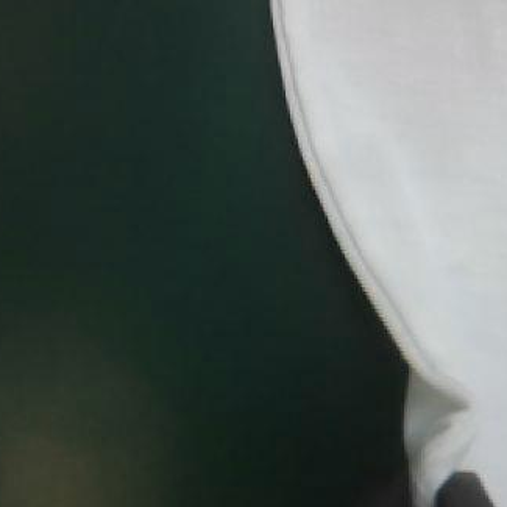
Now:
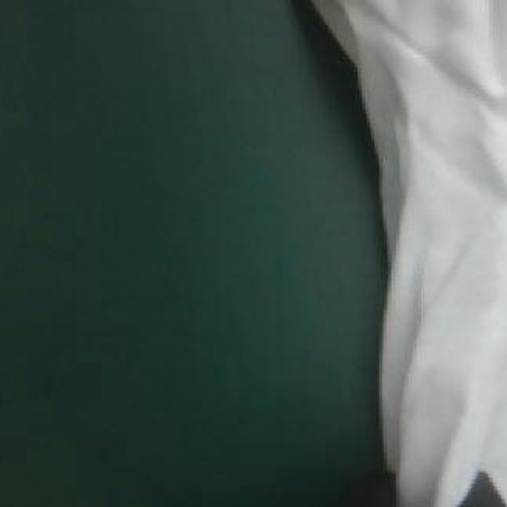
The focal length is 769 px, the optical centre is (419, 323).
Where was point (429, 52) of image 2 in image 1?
out of view
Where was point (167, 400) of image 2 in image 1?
out of view
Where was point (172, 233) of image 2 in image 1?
out of view
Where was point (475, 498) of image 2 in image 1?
on the gripper
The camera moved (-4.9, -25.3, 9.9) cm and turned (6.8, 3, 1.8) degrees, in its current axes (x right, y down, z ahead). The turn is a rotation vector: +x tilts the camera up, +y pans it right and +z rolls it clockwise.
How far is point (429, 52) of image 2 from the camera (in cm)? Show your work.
In image 1: out of view, so can't triangulate
Depth by eye ≈ 13.1 cm
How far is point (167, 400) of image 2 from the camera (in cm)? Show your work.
In image 1: out of view, so can't triangulate
Depth by eye ≈ 12.8 cm
